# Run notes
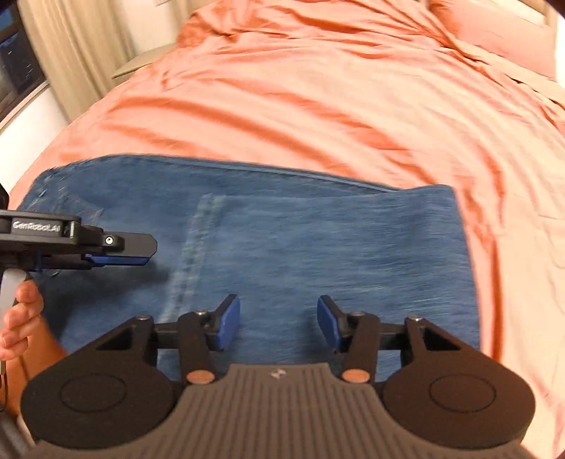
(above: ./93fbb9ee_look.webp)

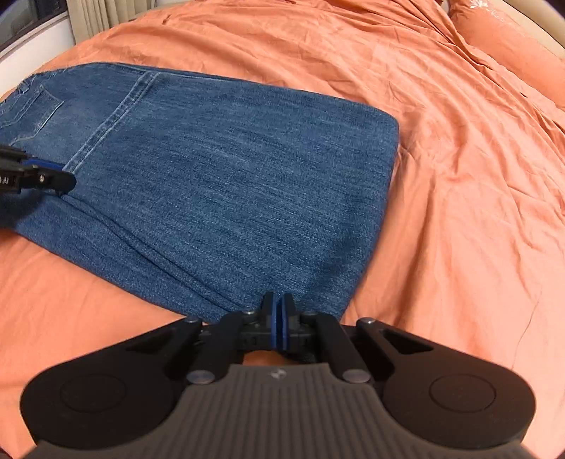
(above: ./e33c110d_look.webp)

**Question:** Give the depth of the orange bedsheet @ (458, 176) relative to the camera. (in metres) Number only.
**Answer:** 0.18

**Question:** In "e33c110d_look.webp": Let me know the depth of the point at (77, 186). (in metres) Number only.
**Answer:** 0.16

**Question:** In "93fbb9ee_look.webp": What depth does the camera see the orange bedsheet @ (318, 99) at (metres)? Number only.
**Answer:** 0.36

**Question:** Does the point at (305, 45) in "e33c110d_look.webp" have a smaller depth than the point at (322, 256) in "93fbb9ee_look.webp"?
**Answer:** no

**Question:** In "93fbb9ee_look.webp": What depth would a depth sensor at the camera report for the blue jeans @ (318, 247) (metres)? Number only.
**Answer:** 0.22

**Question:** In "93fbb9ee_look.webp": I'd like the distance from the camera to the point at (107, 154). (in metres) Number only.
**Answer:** 0.35

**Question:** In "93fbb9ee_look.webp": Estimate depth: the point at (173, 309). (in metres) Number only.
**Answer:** 0.20

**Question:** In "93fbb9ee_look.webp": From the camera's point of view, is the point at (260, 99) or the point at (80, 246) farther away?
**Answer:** point at (260, 99)

